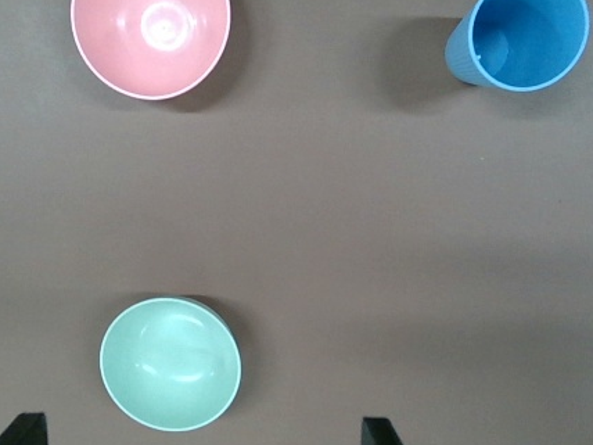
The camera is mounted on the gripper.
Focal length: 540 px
**Question:** what is distance of the surface at (179,391) to the camera
[centimetres]
**Answer:** 53.5 centimetres

**Question:** depth from camera for the surface at (223,313)
[centimetres]
**Answer:** 54.1 centimetres

**Question:** Is the distance from the camera to the surface at (275,251) smaller than the distance from the camera to the surface at (96,49)? Answer yes or no.
**Answer:** No

